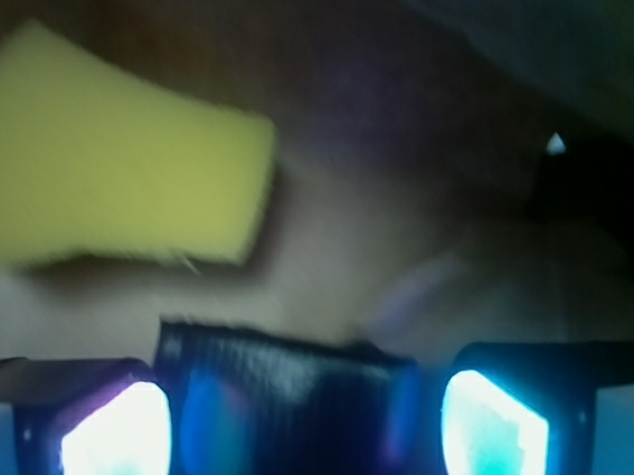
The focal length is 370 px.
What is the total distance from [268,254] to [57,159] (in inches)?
1.99

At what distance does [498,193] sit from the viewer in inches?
3.89

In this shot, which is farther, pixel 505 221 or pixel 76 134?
pixel 505 221

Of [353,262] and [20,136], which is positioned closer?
[20,136]

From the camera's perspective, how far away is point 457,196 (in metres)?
0.100

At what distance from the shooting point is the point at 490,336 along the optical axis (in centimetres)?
9.2

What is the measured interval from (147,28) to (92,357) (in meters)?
0.076

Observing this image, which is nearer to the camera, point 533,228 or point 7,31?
point 7,31

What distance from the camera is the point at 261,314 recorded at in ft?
0.294

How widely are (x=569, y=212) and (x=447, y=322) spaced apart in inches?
1.65

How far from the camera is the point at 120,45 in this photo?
7.9 centimetres

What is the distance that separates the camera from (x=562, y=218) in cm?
9.5

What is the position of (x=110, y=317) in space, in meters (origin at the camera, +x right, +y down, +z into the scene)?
(-0.049, 0.019, 0.083)

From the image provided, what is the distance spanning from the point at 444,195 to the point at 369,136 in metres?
0.025

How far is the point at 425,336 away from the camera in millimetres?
93

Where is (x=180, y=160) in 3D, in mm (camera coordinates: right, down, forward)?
(-24, -14, 64)

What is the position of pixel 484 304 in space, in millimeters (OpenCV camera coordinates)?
(42, 17, 94)

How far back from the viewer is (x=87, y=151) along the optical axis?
0.197ft

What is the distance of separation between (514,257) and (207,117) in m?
0.081

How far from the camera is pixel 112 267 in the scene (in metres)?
0.086
